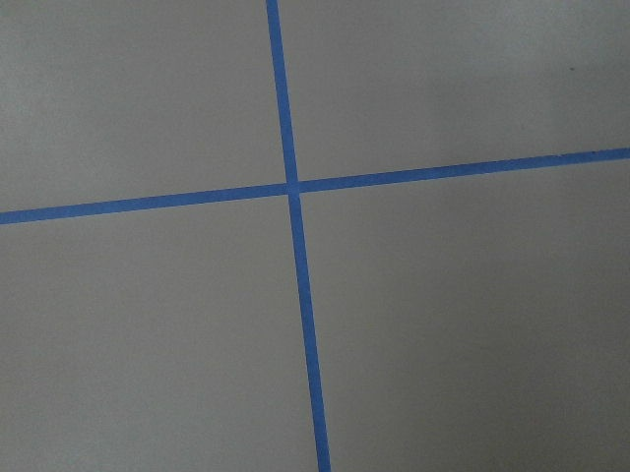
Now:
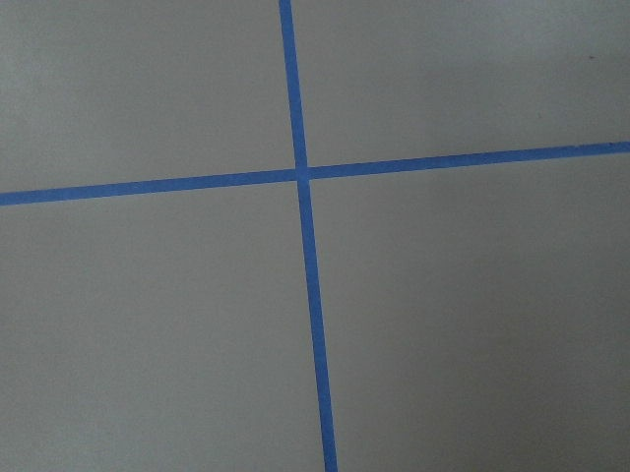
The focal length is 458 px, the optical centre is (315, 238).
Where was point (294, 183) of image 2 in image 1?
[285, 197]
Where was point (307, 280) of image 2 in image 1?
[299, 290]
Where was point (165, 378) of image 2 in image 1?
[164, 387]
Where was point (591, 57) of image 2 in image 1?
[571, 69]
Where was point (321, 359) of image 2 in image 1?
[314, 366]
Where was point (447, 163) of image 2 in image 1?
[433, 175]
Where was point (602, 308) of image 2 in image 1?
[589, 313]
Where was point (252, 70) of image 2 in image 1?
[243, 89]
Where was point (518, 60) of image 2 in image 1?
[500, 74]
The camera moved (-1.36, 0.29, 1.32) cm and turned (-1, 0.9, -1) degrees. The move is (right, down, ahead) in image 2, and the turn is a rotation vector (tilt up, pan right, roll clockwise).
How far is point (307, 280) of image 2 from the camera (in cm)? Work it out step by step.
In image 1: (299, 290)
Lens distortion: small
Corrected for the turn = (299, 290) rotated by (1, -0.9, 1) degrees = (291, 282)
Shift in x = 291 - 307 = -16 px
Pixels from centre = 291 - 315 = -24 px
Depth = (focal length * move right - pixels from centre * move ahead) / shift = (458 * (-1.36) - (-24) * 1.32) / (-16) = (-622.88 - (-31.68)) / (-16) = -591.2 / (-16) = 37.0 cm
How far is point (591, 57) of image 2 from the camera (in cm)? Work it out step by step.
In image 1: (571, 69)
Lens distortion: small
Corrected for the turn = (571, 69) rotated by (1, -0.9, 1) degrees = (566, 66)
Shift in x = 566 - 591 = -25 px
Pixels from centre = 566 - 315 = 251 px
Depth = (focal length * move right - pixels from centre * move ahead) / shift = (458 * (-1.36) - 251 * 1.32) / (-25) = (-622.88 - 331.32) / (-25) = -954.2 / (-25) = 38.2 cm
